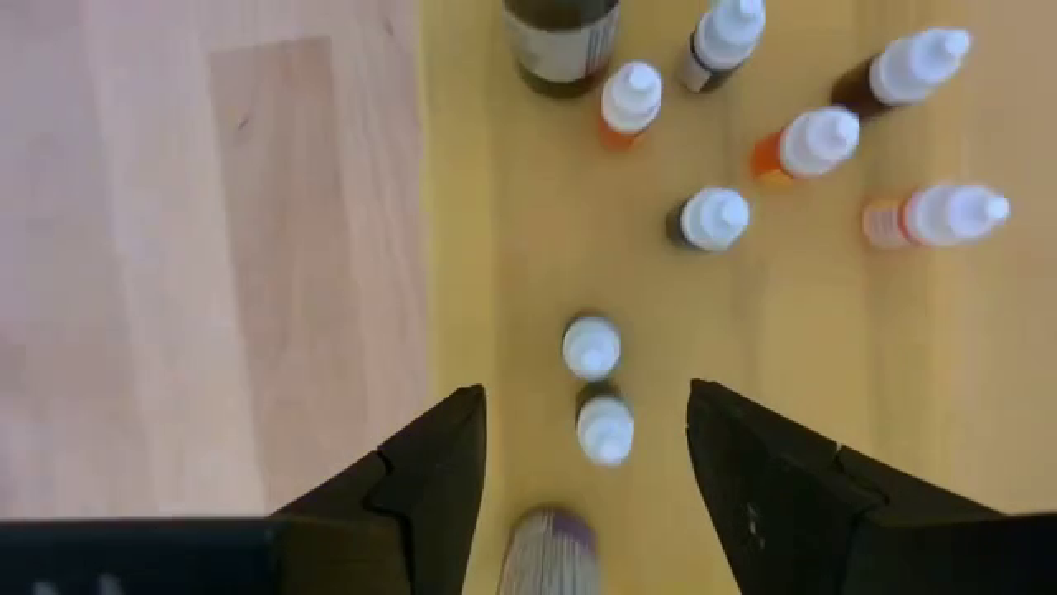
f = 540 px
Prompt: Can the hand, opened 3 cm, get around one of the caps?
Options: Yes | No
Response: Yes

